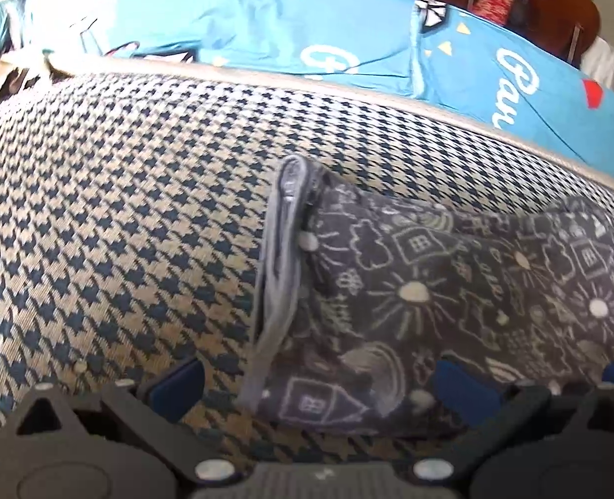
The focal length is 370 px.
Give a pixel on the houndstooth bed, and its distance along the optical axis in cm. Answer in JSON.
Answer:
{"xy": [93, 240], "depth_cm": 23.4}

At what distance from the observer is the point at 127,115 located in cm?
36.1

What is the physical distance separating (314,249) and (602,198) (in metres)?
0.526

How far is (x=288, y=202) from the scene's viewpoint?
23.7cm

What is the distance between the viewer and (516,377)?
0.558ft

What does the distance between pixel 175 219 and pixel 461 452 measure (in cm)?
24.9

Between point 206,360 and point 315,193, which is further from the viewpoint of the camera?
point 315,193

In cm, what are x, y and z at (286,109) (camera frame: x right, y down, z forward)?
(-2.5, -16.6, 41.7)

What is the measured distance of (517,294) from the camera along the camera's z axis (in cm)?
22.5

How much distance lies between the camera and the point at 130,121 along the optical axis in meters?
0.355

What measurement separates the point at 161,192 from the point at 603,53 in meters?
1.902

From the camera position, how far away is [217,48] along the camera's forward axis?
46.3 centimetres

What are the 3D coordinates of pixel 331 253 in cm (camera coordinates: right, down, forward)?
(1.5, 0.3, 22.7)

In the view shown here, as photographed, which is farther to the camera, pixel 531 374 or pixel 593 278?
pixel 593 278

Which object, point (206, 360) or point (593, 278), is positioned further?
point (593, 278)

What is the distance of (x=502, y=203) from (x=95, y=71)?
1.898 feet

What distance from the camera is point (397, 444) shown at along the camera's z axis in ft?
0.549

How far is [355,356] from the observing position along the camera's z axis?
164 millimetres
